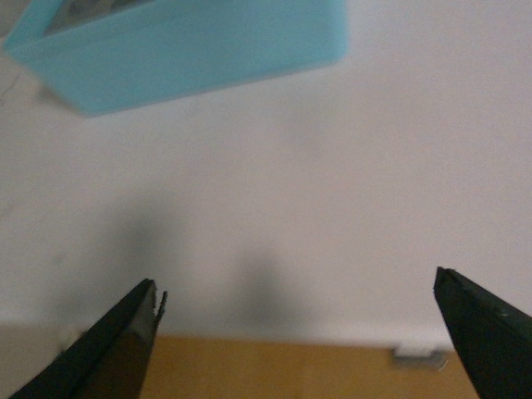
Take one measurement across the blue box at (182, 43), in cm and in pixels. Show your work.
Real size: about 30.6 cm
Edges: (5, 43), (346, 43)
Size in the image = 346 - 5 = 341 px
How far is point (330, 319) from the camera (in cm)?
22.0
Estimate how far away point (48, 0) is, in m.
0.374
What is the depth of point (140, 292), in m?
0.091
